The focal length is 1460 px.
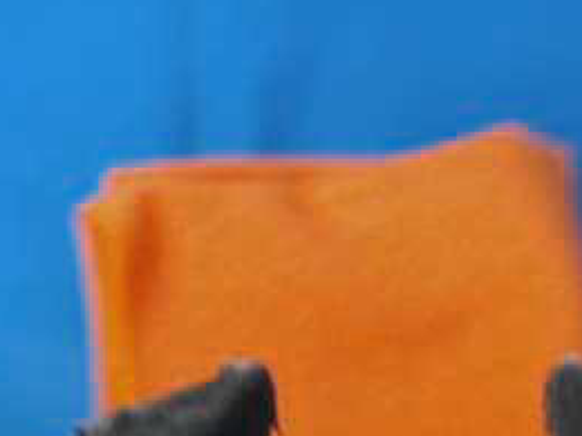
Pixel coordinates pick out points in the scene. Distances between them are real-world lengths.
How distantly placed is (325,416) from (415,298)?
0.149ft

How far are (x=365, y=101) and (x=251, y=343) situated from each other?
0.105 m

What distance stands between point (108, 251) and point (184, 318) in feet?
0.100

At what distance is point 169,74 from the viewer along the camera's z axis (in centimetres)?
50.4

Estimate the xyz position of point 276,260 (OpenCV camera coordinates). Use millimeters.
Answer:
(-4, 13, 439)

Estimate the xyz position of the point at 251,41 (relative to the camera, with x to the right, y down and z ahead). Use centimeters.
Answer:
(-1.3, -6.1, 50.9)

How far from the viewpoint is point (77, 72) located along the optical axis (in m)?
0.509

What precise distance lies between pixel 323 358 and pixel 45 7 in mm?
182

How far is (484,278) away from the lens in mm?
429

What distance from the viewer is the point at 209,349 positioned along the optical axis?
42.5 centimetres

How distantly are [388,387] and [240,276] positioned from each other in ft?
0.189

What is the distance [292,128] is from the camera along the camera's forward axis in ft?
1.596

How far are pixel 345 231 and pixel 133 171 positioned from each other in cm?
7.0

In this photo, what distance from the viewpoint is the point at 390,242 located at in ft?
1.446

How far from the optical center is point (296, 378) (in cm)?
42.0

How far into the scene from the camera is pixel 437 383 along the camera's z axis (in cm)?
41.2

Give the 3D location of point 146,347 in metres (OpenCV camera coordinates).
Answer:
(-0.042, 0.038, 0.426)

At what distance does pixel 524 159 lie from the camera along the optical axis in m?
0.449
